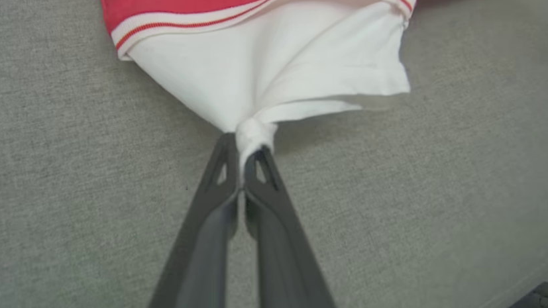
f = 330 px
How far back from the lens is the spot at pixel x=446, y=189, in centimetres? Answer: Around 21.0 cm
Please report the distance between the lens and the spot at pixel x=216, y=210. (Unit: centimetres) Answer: Around 7.4 cm
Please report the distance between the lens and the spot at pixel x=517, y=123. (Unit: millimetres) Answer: Around 248 mm
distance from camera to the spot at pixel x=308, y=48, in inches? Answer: Around 6.0 in
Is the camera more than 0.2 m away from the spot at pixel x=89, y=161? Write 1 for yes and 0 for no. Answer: 0
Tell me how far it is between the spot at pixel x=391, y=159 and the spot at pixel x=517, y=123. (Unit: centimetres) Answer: Around 11.6 cm
